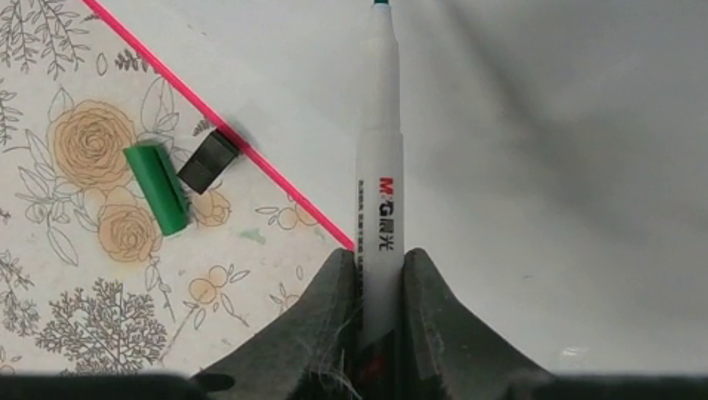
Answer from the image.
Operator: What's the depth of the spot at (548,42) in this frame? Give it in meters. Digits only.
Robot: 0.150
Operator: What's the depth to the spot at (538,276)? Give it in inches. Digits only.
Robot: 8.5
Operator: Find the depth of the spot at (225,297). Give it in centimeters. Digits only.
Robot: 29.6
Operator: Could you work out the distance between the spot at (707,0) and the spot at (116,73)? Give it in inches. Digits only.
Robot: 9.3
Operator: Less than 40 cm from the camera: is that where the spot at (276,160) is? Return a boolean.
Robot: true
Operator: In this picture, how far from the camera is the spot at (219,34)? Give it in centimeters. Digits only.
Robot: 22.1
